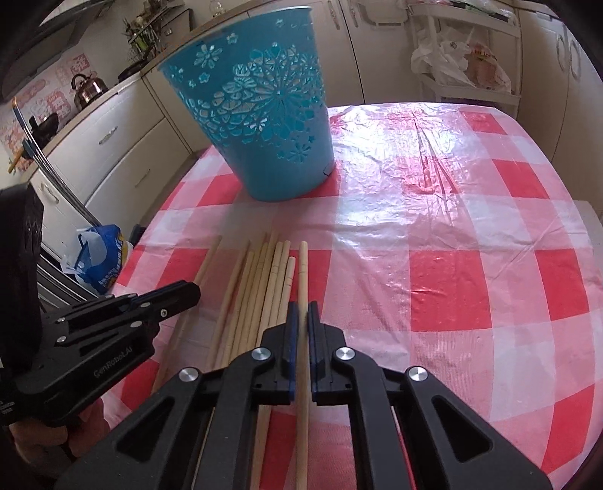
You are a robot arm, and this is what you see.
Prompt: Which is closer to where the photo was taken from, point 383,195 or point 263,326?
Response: point 263,326

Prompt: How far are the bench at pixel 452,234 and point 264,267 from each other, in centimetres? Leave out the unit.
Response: 14

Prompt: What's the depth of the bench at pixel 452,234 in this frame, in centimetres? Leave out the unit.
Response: 14

